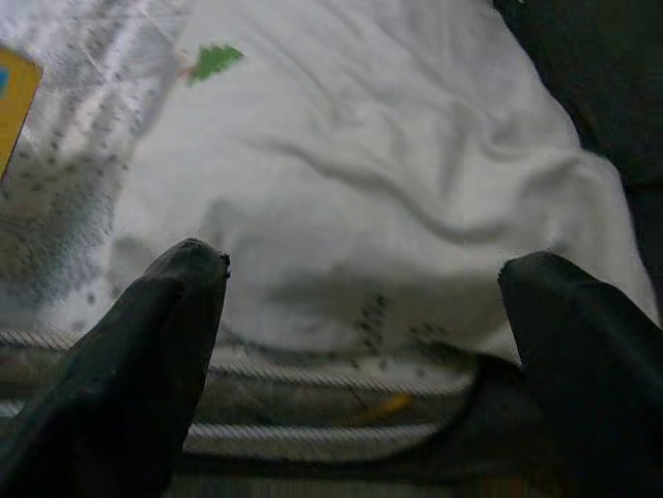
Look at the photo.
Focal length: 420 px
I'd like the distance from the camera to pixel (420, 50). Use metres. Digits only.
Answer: 0.304
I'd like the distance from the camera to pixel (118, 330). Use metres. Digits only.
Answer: 0.063
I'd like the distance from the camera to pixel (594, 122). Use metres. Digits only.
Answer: 0.317
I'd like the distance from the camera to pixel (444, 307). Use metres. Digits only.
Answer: 0.279
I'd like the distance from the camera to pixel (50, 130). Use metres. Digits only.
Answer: 0.383
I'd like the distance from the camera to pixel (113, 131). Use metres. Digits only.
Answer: 0.408
